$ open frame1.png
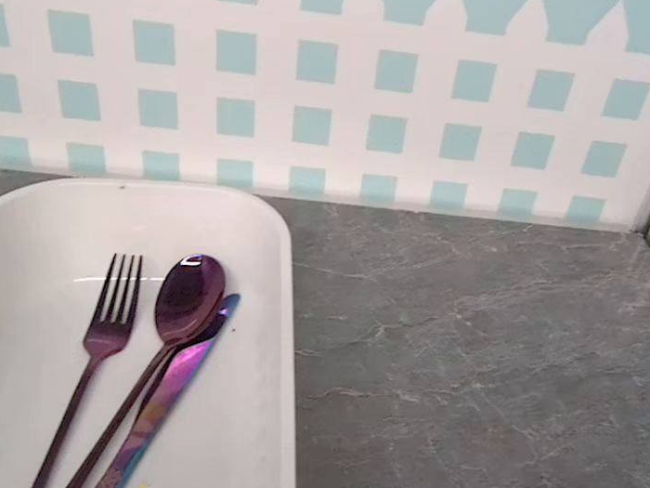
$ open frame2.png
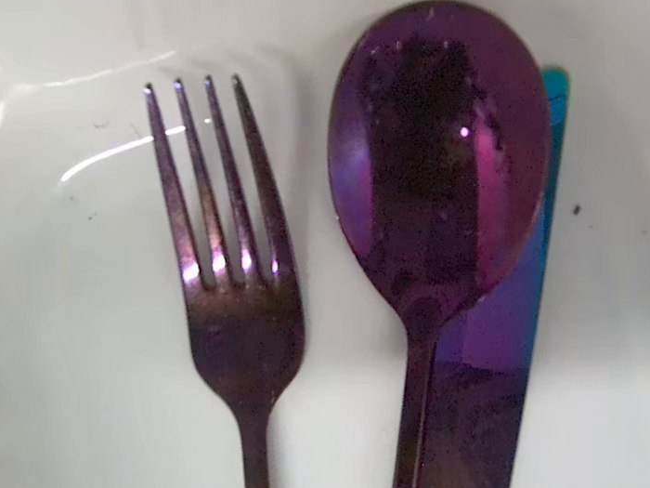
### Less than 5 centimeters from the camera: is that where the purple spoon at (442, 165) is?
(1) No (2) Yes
(1) No

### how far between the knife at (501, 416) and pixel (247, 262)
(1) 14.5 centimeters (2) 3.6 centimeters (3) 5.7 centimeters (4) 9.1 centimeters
(3) 5.7 centimeters

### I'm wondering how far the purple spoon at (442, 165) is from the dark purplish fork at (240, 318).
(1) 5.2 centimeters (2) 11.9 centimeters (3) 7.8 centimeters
(1) 5.2 centimeters

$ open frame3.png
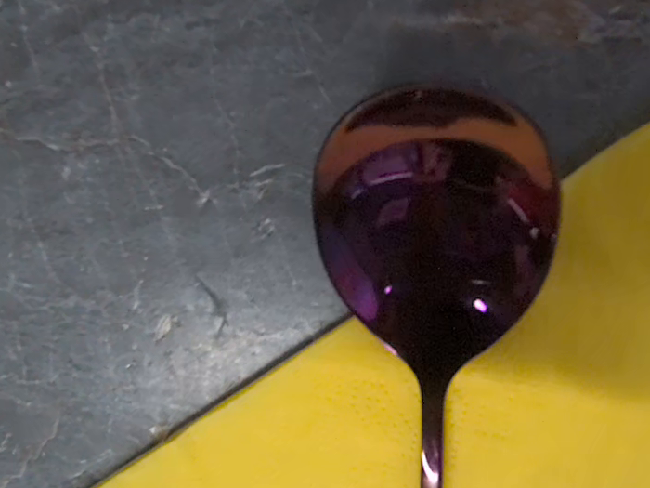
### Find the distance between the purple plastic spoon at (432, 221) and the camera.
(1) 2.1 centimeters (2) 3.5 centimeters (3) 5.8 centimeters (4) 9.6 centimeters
(4) 9.6 centimeters

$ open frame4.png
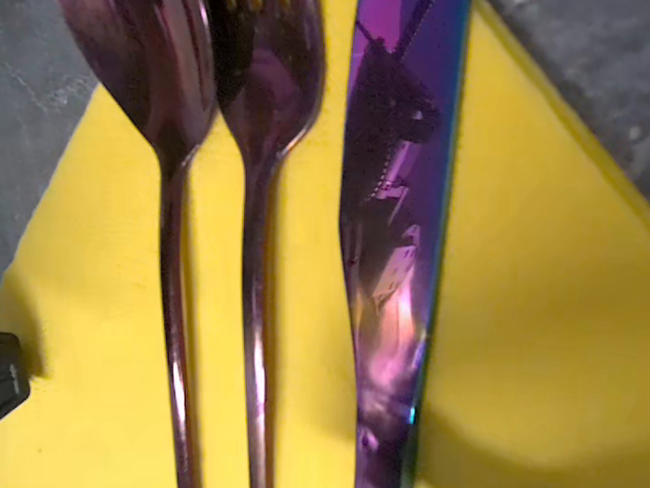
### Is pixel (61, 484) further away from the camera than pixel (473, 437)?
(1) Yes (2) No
(1) Yes

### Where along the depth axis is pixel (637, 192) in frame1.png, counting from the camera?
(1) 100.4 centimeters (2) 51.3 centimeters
(2) 51.3 centimeters

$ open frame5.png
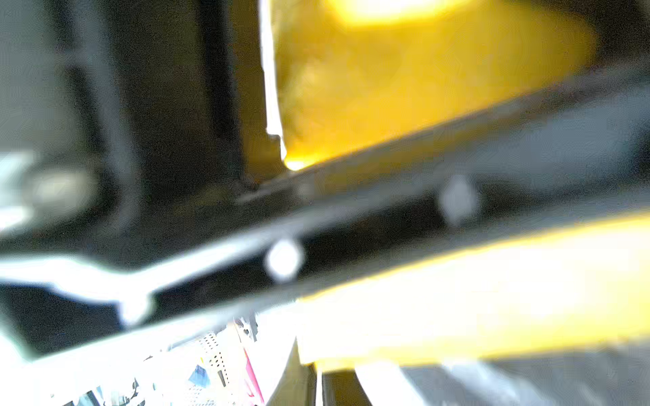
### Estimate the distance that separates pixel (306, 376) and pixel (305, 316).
1.4 centimeters.

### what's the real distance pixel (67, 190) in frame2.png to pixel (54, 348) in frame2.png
3.1 centimeters.

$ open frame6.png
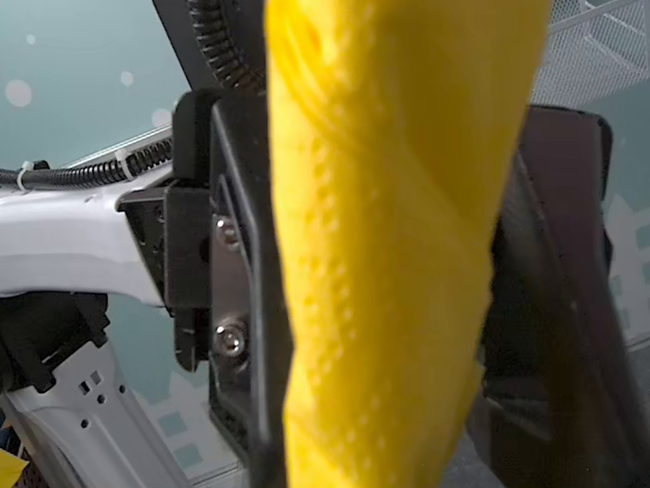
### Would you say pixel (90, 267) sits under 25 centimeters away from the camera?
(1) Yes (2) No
(2) No

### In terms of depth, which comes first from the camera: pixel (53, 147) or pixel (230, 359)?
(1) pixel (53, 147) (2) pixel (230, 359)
(2) pixel (230, 359)

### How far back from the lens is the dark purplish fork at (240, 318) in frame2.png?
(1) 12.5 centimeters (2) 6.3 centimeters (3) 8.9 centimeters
(1) 12.5 centimeters

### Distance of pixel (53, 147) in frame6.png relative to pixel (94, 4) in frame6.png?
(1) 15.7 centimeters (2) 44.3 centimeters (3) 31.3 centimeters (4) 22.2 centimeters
(1) 15.7 centimeters

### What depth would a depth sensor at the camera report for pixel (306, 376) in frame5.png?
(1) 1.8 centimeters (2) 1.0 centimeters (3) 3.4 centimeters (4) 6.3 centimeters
(4) 6.3 centimeters

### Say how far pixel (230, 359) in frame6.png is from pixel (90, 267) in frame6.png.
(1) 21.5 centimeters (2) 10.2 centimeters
(1) 21.5 centimeters

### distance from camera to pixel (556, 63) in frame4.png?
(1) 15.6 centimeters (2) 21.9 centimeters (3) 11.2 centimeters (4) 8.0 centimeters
(4) 8.0 centimeters

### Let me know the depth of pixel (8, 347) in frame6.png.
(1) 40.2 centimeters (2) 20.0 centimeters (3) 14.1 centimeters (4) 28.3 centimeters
(1) 40.2 centimeters

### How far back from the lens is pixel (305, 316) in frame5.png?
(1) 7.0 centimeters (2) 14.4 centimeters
(1) 7.0 centimeters

